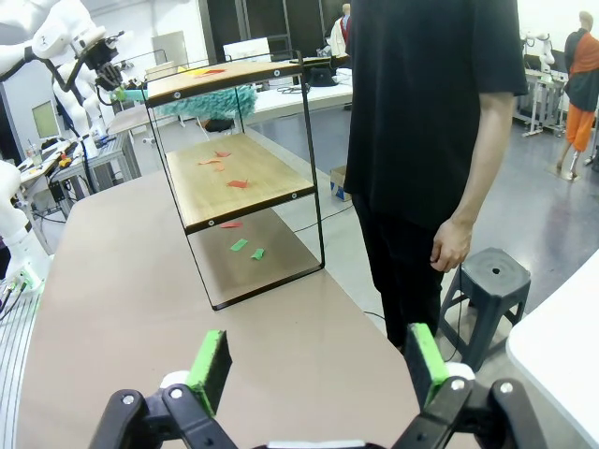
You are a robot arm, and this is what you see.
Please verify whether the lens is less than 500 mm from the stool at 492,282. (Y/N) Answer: N
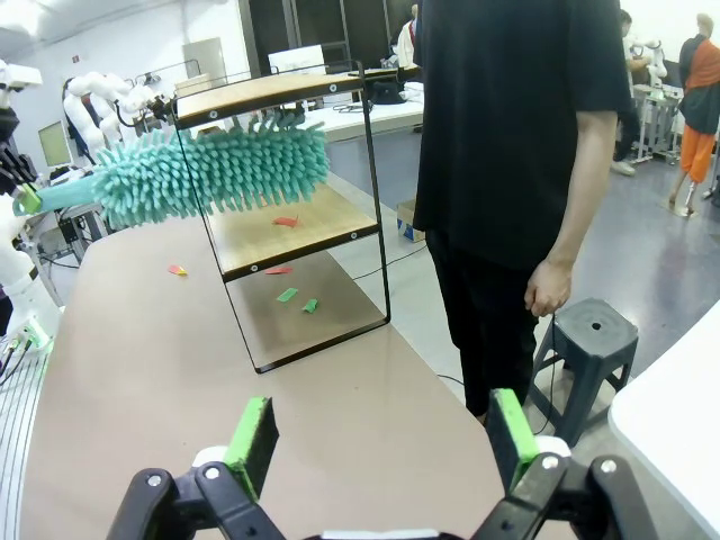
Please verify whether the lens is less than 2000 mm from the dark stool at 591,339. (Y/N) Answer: Y
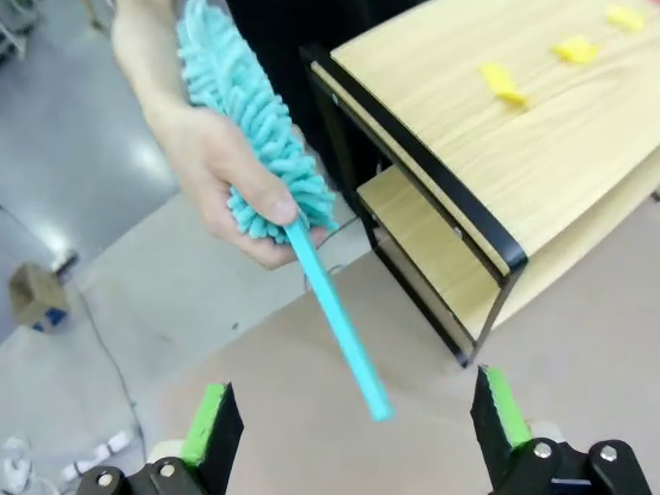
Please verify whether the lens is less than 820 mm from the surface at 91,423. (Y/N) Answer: N
